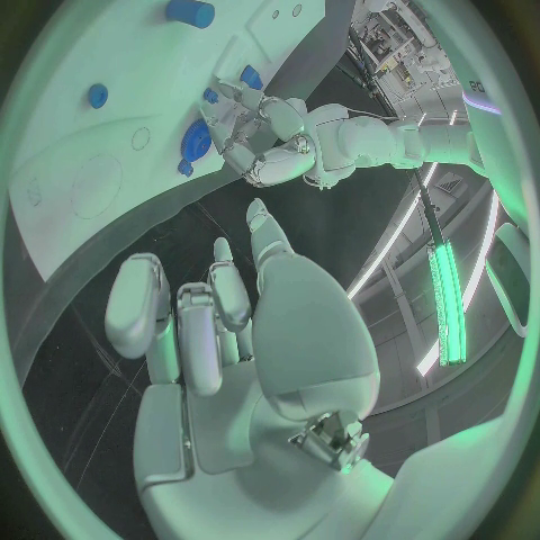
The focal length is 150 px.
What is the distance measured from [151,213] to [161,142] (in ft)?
0.375

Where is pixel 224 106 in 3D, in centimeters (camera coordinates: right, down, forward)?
(-6.6, -21.5, 18.9)

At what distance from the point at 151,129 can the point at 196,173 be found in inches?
6.45

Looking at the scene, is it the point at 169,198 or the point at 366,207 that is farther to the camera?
the point at 366,207

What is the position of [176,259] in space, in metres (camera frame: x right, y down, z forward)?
(-0.433, -0.037, 0.664)

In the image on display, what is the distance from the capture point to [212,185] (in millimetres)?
386

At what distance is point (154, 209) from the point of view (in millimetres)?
219

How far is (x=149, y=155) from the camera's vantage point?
0.445 feet

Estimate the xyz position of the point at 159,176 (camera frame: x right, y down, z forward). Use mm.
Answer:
(-157, -111, 177)

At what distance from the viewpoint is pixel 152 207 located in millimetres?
210

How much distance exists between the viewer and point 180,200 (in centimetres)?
28.8

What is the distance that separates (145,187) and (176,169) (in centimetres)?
6.0

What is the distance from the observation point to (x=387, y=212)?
881 millimetres

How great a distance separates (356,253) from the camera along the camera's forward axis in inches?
43.14

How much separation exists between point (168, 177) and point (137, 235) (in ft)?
0.332

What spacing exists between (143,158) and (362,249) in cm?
133.3

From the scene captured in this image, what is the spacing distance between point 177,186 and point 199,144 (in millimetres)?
92

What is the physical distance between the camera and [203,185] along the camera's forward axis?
33.9 centimetres

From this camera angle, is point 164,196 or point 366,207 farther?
point 366,207

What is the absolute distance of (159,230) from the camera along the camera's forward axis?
1.921 ft
